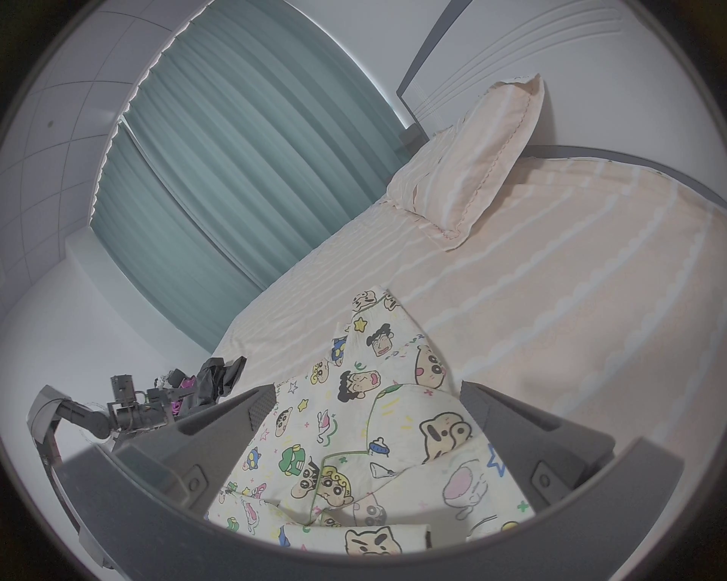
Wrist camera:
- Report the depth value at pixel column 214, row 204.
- Its depth is about 51.2 inches.
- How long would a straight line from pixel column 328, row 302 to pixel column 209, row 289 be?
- It comes to 76.7 inches.
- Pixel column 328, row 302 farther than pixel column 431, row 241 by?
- 4.3 inches behind.
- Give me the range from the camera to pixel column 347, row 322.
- Approximately 14.8 inches.
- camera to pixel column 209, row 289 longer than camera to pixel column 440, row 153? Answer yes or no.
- yes
